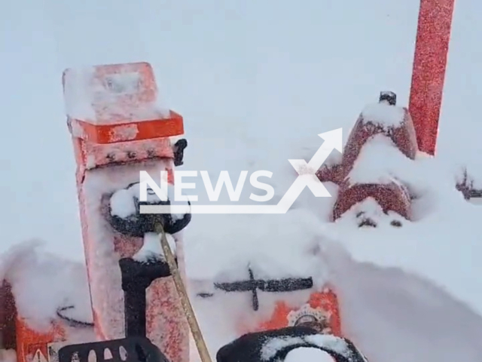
the dark cross-shaped object in snow end-to-end length (cm): 24
estimated depth of the dark cross-shaped object in snow (cm): 261
